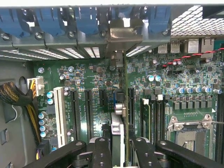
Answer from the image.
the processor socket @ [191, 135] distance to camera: 21.7 cm
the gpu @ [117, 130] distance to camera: 12.2 cm
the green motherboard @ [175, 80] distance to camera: 20.8 cm
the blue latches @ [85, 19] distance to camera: 7.5 cm
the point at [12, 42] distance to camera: 8.6 cm
